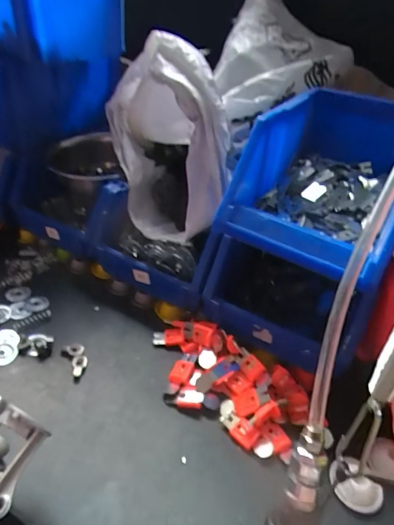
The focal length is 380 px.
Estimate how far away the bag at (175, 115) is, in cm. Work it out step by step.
Edges: (150, 32), (197, 234)
Physical size ≈ 32.4 cm
Size in the image = √((197 − 150)² + (234 − 32)²) = 207 px
Distance from the camera = focal length × physical size ÷ size in the image = 380 × 32.4 ÷ 207 = 59.5 cm
